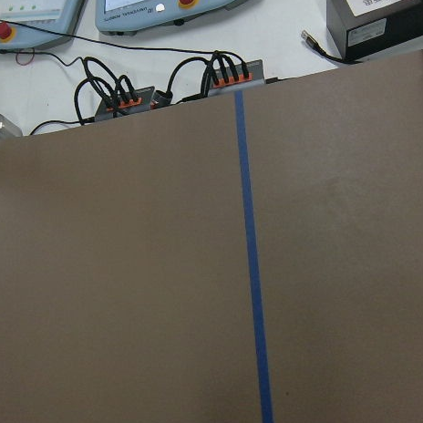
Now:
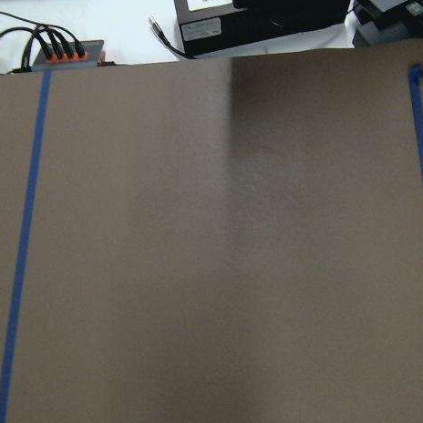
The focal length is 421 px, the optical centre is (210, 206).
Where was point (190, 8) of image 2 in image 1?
[355, 14]
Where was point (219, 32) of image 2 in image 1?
[382, 32]
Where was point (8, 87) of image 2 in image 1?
[206, 109]
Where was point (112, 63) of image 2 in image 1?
[276, 79]
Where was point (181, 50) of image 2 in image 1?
[339, 57]
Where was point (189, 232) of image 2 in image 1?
[420, 221]
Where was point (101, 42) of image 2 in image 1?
[260, 61]
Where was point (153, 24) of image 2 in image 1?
[307, 37]
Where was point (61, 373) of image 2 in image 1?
[318, 370]
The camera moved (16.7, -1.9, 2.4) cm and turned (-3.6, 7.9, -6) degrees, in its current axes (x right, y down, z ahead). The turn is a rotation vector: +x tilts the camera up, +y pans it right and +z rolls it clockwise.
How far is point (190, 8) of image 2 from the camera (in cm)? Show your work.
Same point in image 1: (355, 14)
Lens distortion: small
Corrected for the turn = (355, 14) rotated by (3.6, -7.9, 6) degrees = (316, 3)
Parallax in x = 316 − 190 = 126 px
Pixels from centre = 316 − 210 = 106 px
Depth = (focal length × move right − pixels from centre × move ahead) ÷ parallax = (421 × 16.7 − 106 × 2.4) ÷ 126 = (7030.7 − 254.4) ÷ 126 = 6776.3 ÷ 126 = 53.8 cm
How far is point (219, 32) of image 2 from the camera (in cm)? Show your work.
Same point in image 1: (382, 32)
Lens distortion: small
Corrected for the turn = (382, 32) rotated by (3.6, -7.9, 6) degrees = (339, 25)
Parallax in x = 339 − 219 = 120 px
Pixels from centre = 339 − 210 = 129 px
Depth = (focal length × move right − pixels from centre × move ahead) ÷ parallax = (421 × 16.7 − 129 × 2.4) ÷ 120 = (7030.7 − 309.6) ÷ 120 = 6721.1 ÷ 120 = 56.0 cm
